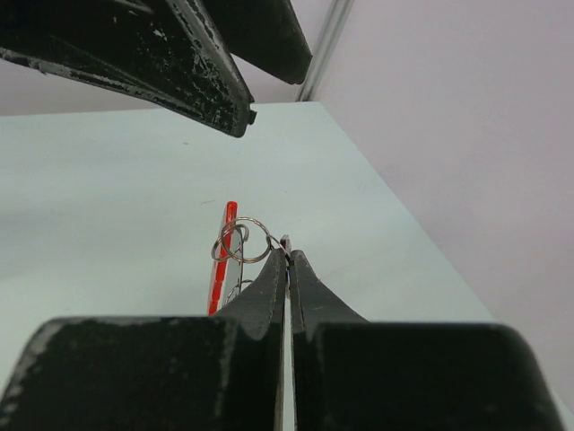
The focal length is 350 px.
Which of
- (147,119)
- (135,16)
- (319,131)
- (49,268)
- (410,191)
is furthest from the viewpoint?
(319,131)

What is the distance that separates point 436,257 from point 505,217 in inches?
5.60

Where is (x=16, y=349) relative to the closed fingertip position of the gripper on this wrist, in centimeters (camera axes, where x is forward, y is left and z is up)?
(21.5, 28.7, -12.2)

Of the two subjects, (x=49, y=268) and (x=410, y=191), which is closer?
(x=49, y=268)

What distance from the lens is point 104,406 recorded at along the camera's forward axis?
0.03 m

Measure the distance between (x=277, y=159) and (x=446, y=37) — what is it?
0.35 metres

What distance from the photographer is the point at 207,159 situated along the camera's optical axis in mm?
626

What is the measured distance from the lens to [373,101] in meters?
0.72

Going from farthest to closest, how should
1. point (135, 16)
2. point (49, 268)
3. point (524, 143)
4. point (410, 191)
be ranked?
point (410, 191) > point (524, 143) > point (49, 268) > point (135, 16)

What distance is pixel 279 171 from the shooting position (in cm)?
66.5

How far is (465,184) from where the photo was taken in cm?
59.7

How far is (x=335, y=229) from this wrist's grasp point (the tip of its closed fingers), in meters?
0.48

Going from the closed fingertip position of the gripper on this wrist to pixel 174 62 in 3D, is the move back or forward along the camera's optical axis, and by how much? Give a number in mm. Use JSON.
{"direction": "back", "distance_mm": 53}

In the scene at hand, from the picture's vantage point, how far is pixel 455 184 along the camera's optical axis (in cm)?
61.4

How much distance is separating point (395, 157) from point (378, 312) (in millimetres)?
326

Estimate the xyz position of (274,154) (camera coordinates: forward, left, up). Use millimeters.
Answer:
(691, 32, 124)

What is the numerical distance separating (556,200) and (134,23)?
57.9 centimetres

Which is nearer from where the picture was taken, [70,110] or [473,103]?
[473,103]

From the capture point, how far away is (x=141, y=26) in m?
0.09

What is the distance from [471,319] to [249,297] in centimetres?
60.4

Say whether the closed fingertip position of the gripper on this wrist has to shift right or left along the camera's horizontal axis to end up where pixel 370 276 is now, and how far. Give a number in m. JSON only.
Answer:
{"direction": "right", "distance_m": 0.133}

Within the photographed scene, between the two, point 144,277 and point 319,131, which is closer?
point 144,277

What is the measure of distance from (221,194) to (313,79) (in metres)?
0.42

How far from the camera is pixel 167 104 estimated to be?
106 millimetres

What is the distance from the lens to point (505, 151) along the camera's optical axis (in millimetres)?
533

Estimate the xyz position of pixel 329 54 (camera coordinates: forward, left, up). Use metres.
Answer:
(0.792, -0.087, 0.371)

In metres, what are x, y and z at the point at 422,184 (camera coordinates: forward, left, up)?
(0.668, -0.252, 0.064)
